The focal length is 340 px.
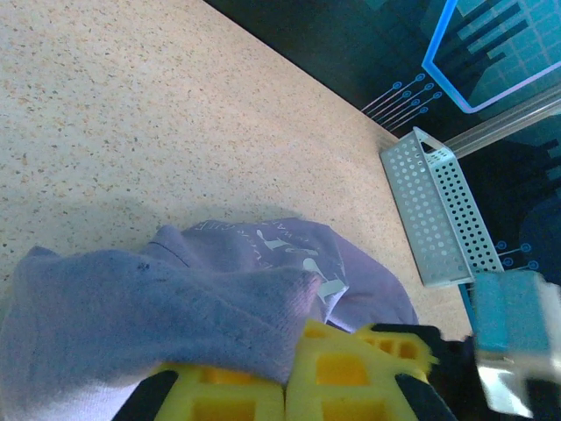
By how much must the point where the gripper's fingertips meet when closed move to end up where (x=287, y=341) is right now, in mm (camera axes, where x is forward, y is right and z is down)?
(-27, 0, -9)

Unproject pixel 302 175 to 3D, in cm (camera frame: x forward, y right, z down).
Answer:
(46.3, 3.0, -4.6)

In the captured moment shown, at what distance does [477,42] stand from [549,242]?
1.329 feet

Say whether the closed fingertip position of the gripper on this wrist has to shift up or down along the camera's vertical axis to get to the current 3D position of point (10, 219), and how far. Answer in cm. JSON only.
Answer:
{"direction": "up", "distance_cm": 2.8}

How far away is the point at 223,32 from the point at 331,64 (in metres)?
0.21

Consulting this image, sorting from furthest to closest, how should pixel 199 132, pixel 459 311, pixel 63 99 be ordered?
pixel 459 311 > pixel 199 132 > pixel 63 99

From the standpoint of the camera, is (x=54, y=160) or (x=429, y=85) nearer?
(x=54, y=160)

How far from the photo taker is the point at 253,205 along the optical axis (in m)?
0.37

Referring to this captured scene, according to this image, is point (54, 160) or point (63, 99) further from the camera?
point (63, 99)

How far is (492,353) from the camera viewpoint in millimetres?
116

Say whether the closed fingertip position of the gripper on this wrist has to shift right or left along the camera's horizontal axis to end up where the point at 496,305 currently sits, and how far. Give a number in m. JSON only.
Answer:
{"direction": "right", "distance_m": 0.079}

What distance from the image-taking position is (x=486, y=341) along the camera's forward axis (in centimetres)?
11.8

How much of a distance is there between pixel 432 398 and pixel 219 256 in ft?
0.70

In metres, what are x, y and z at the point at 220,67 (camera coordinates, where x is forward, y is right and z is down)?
(0.430, -0.076, -0.181)

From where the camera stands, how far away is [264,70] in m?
0.50

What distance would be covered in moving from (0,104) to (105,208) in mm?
98

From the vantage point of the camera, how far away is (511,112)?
2.415 feet

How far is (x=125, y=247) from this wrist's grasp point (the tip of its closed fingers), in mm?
205

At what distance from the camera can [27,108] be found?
0.816ft

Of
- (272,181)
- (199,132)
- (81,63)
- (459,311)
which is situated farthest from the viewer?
(459,311)

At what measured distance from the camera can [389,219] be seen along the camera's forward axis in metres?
0.60

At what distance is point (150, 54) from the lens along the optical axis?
0.35 m

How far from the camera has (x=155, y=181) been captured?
0.985 feet

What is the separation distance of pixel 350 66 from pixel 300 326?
60.7 cm

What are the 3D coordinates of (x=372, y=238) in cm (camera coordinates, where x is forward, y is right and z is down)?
(52.7, 14.2, 4.3)

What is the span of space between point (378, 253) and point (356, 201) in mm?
86

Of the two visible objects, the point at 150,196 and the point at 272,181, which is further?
the point at 272,181
